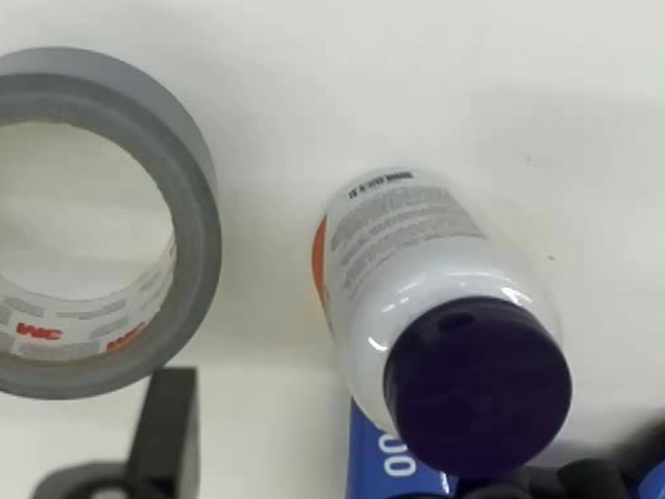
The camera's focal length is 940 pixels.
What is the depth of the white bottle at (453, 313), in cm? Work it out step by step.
Actual size ≈ 5.7 cm
Edges: (341, 370), (530, 276)
Size in pixels = √((530 - 341)² + (370 - 276)²) = 211 px
Distance = focal length · actual size / size in pixels = 940 · 5.7 / 211 = 25.4 cm
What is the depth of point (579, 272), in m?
0.35
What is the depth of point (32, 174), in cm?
32.1
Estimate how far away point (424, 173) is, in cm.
32.9
